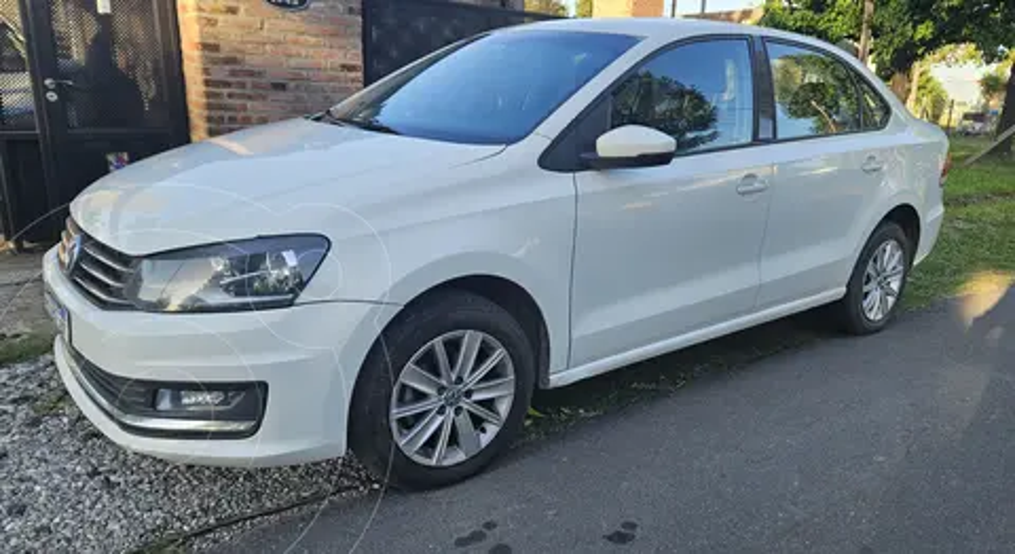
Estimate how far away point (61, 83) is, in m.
5.53
